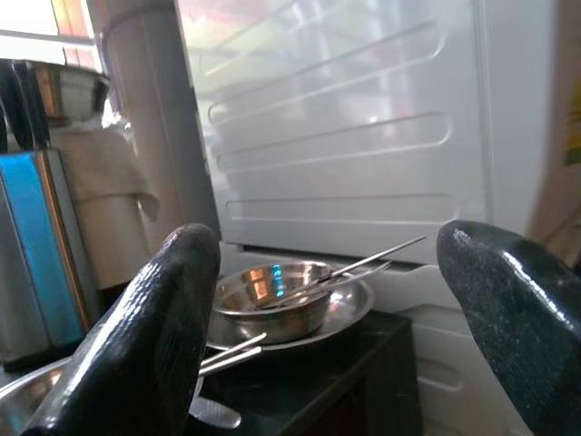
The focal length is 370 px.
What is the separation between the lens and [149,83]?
2.402 ft

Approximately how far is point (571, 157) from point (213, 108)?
524 mm

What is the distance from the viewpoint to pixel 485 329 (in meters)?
0.08

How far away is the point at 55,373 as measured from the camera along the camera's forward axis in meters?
0.29

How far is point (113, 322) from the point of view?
6.1 centimetres

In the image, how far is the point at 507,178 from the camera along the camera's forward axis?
0.34 m

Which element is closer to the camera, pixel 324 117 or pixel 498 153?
pixel 498 153

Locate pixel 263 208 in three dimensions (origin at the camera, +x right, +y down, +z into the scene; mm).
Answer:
(-43, -5, 601)

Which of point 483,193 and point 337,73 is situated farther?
point 337,73

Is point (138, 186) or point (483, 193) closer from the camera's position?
point (483, 193)

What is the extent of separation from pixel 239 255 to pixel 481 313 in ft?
1.97

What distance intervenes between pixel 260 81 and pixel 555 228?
433 millimetres

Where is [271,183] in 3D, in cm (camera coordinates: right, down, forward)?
(-2.8, -4.5, 57.7)

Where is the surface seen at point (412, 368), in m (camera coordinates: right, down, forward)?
(0.145, 0.186, 0.426)

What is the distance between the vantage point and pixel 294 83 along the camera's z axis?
20.11 inches

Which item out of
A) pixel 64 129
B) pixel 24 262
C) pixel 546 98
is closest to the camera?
pixel 546 98

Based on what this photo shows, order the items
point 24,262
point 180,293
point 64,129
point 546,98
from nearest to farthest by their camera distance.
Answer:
1. point 180,293
2. point 546,98
3. point 24,262
4. point 64,129

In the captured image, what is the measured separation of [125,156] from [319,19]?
0.37m

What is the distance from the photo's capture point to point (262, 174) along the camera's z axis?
589mm

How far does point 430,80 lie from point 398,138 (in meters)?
0.07

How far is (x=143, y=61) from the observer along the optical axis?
0.72 meters

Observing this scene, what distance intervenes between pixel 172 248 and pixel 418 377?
0.45 meters

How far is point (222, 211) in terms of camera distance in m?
0.69
